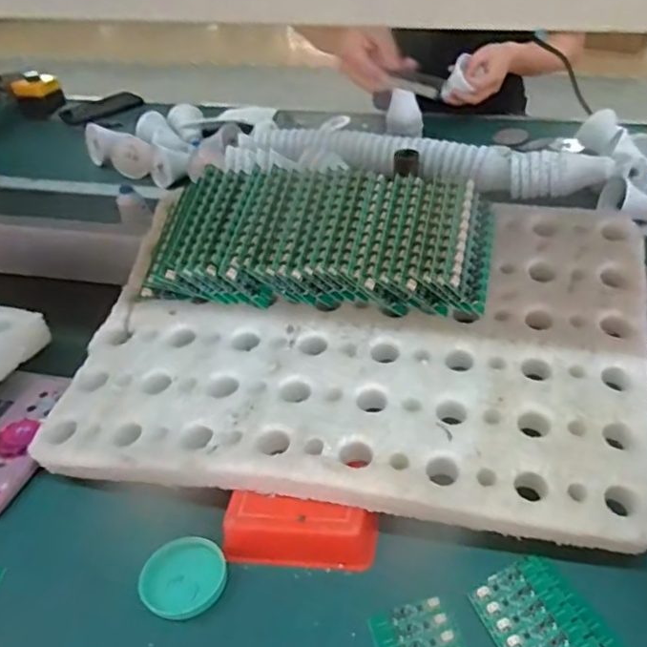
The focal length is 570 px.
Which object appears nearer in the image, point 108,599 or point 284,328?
point 108,599

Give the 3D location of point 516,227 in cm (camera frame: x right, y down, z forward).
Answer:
(21.0, -9.9, 60.8)

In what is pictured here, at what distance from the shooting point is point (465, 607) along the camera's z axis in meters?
0.397

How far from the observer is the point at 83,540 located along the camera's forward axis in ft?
1.635

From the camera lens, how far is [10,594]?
1.529 ft

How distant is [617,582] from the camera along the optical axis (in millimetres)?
394

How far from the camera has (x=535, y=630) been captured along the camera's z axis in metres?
0.371

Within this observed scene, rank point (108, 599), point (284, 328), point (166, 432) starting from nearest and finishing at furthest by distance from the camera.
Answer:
point (108, 599) → point (166, 432) → point (284, 328)

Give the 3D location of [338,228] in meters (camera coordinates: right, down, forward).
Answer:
(0.019, -0.089, 0.584)

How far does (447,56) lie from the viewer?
1101 mm

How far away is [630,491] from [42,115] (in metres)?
1.322

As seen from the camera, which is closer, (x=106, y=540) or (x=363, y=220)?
(x=106, y=540)

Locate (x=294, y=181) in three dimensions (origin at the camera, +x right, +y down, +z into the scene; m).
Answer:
(-0.025, -0.142, 0.632)

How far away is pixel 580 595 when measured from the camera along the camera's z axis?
39.0 centimetres

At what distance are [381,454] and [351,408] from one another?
56 mm

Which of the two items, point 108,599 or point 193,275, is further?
point 193,275

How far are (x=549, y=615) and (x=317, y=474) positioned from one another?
0.204 meters

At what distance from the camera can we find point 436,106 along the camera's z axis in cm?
115.2

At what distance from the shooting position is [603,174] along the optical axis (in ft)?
2.736

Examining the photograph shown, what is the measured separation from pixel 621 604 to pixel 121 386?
48.0 centimetres

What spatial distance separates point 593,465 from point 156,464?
1.179 ft

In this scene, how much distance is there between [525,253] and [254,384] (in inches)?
12.05

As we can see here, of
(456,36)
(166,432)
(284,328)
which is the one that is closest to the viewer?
(166,432)
